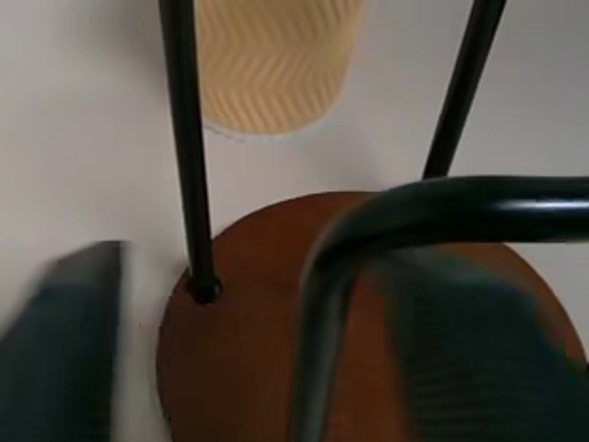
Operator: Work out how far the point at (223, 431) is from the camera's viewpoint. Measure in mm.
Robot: 183 mm
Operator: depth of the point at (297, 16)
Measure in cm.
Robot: 21.3 cm
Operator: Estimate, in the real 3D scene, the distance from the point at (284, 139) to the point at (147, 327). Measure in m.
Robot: 0.080 m
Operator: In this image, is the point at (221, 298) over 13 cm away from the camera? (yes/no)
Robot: yes
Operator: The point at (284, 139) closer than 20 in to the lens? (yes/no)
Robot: yes
